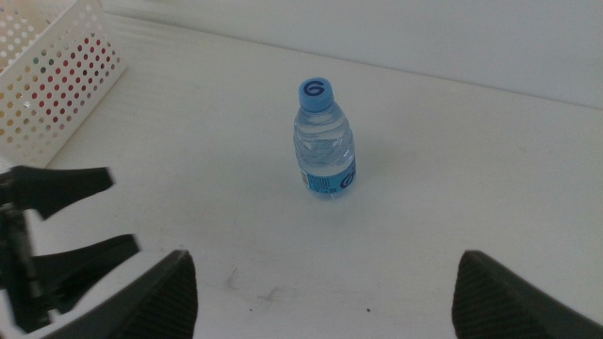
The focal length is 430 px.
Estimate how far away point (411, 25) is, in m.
0.565
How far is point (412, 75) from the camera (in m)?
0.623
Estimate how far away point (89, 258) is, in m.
0.311
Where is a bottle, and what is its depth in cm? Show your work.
Pixel: (325, 141)
Endpoints: (294, 140), (352, 132)
Size in pixels = sqrt((352 - 294)^2 + (140 - 132)^2) = 59 px
Actual size ≈ 5.9 cm
Distance from the camera = focal length * actual size / size in pixels = 430 * 5.9 / 59 = 43.0 cm
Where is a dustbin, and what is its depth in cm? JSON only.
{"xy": [52, 70], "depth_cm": 54.2}
